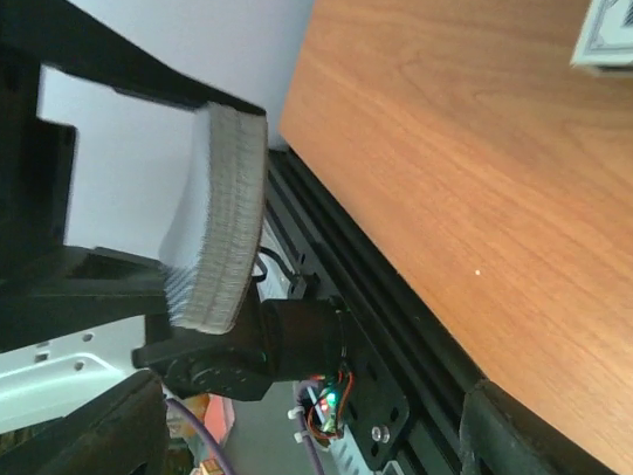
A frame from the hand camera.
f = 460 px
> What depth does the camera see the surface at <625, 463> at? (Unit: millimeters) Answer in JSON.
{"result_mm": 176}
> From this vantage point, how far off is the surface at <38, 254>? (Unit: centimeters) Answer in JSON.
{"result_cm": 16.6}
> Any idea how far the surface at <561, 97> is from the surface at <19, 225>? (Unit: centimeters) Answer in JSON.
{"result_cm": 23.1}
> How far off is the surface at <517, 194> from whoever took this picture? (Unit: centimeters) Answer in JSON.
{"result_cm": 23.2}
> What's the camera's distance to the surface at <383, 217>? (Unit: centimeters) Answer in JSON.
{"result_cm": 33.3}
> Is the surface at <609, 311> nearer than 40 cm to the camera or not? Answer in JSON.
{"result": true}
